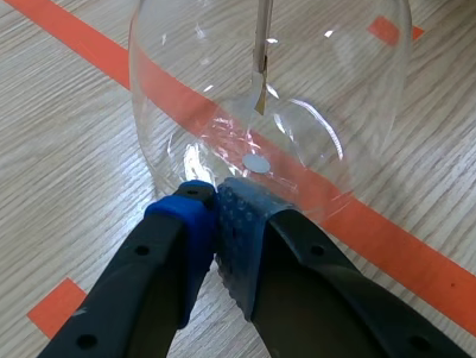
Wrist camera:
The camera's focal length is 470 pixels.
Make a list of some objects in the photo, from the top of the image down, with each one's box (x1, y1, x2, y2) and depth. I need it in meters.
1. orange tape strip: [368, 15, 424, 45], 0.134 m
2. orange tape strip: [27, 278, 87, 339], 0.169 m

